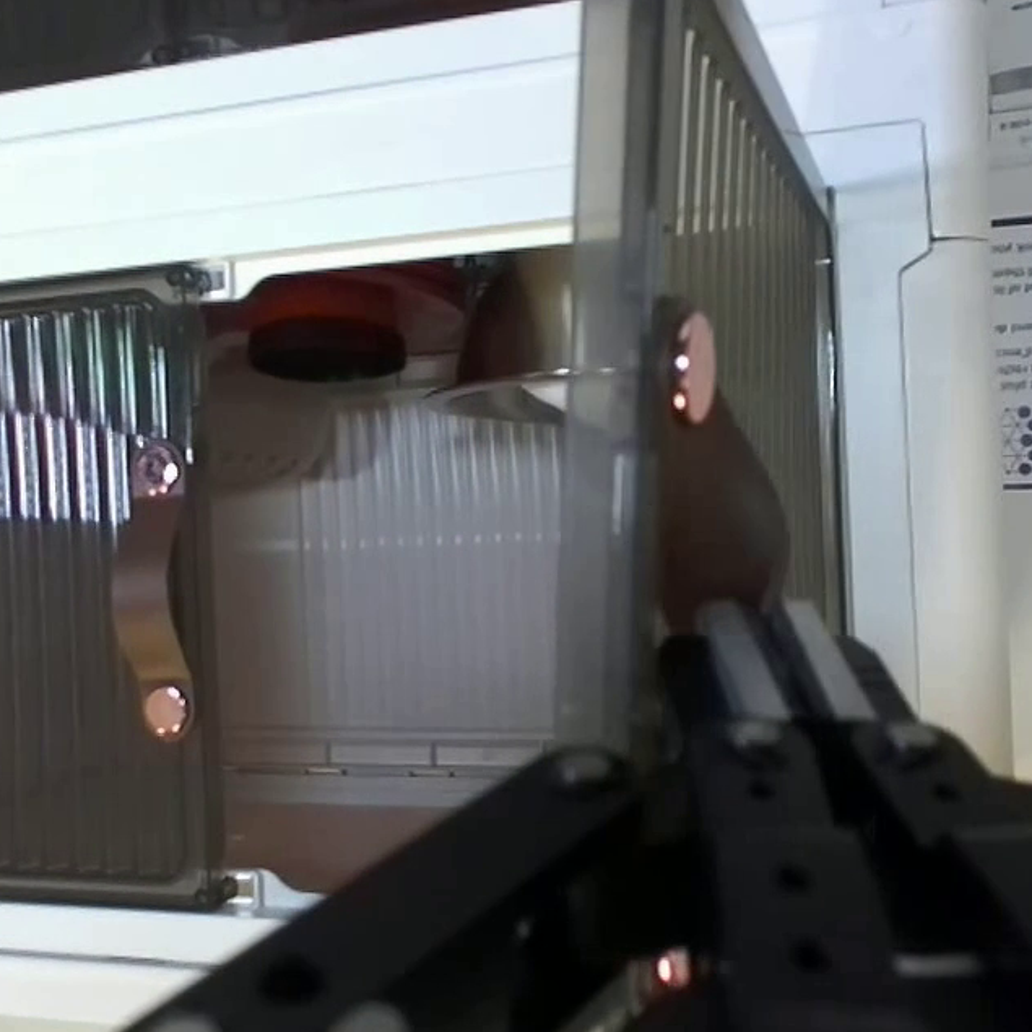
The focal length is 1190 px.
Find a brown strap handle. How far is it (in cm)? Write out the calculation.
Position in the image: (140, 587)
Endpoints: (145, 441), (156, 736)
Apparent span = sqrt((156 - 145)^2 + (736 - 441)^2) = 295 px
True span: about 9.3 cm
Distance = focal length * true span / apparent span = 1190 * 9.3 / 295 = 37.5 cm
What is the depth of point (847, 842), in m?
0.103
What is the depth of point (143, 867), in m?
0.384
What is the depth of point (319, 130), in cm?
34.3
